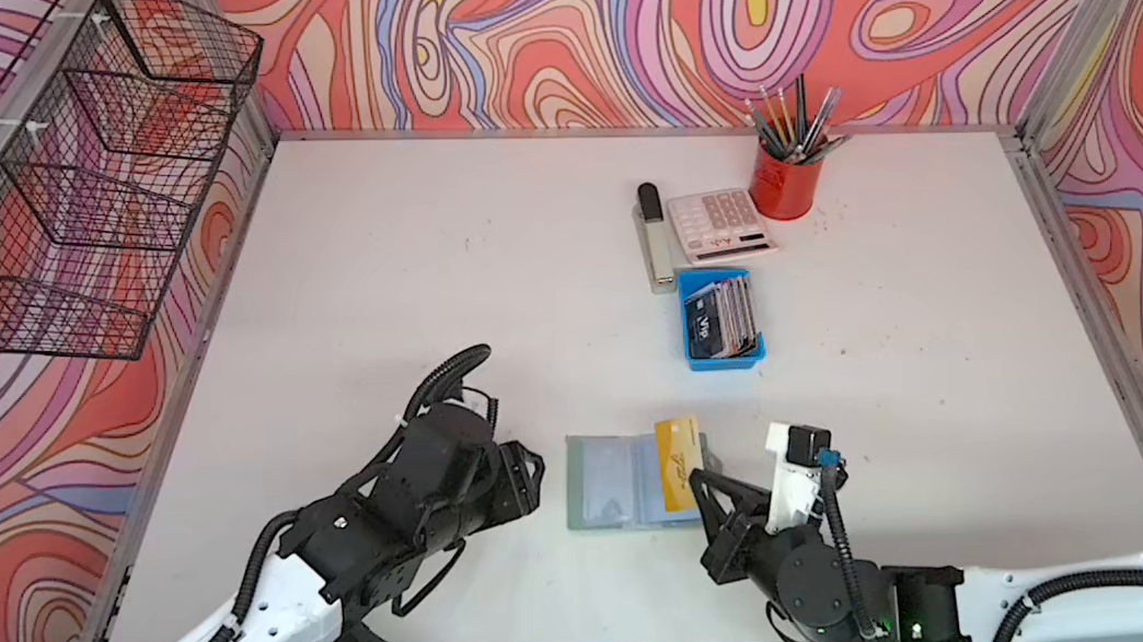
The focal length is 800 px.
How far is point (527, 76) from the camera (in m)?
1.207
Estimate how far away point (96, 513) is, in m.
0.849
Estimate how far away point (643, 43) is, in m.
1.170
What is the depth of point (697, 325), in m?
0.998
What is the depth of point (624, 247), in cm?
110.5
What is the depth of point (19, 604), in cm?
74.6
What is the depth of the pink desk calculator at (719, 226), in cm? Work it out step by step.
Actual size ~ 12.0 cm
Endpoints: (676, 232), (762, 220)
Size in pixels = sqrt((762 - 676)**2 + (232 - 220)**2) = 87 px
Depth = focal length * actual size / size in pixels = 800 * 12.0 / 87 = 110.3 cm
